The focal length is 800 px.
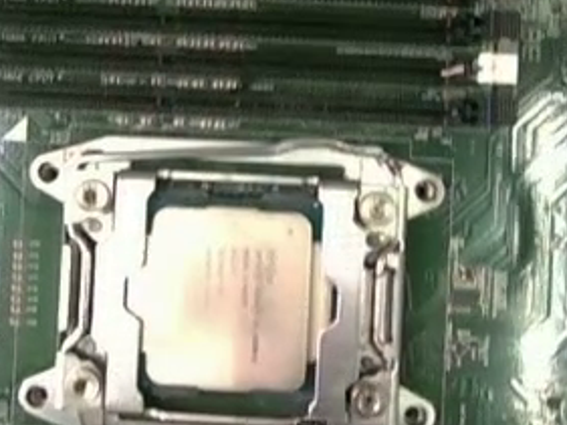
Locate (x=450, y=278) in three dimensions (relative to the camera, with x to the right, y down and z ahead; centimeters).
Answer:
(4.1, 1.6, 20.3)

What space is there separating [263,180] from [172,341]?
0.145 ft

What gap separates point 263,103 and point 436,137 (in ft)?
0.145

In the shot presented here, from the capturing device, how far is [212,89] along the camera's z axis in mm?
197

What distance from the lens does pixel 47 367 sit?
20.0 centimetres

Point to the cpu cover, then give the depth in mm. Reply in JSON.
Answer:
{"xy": [368, 214], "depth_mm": 195}

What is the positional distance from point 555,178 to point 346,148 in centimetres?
5.3

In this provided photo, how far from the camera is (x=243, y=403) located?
0.653 ft

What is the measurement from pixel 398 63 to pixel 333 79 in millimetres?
16

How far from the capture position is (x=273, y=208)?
19.5 cm

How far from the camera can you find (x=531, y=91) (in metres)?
0.201

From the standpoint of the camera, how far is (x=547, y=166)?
202mm

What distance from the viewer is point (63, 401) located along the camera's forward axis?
194 millimetres

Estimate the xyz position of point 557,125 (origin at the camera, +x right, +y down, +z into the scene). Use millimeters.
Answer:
(68, -22, 202)

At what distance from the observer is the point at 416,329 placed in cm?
20.3
